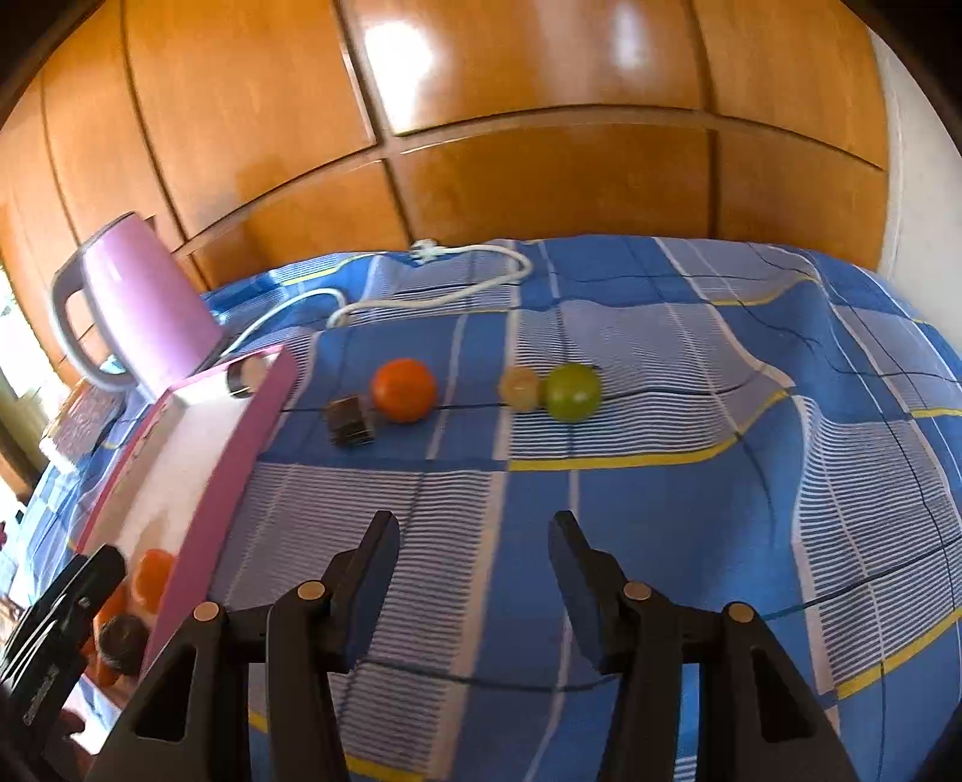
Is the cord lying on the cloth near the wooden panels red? No, that cord is white.
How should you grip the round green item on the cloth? Close the fingers gently around its sides so it isn't squashed and doesn't roll away.
Tell me which of the small dark block near (349, 421) and the blue checked cloth near (692, 482) is more distant from the lens. small dark block
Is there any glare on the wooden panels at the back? Yes, bright reflections near the top.
the yellowish fruit near (520, 388) how wide
Measure in inches. Number only. 1.0
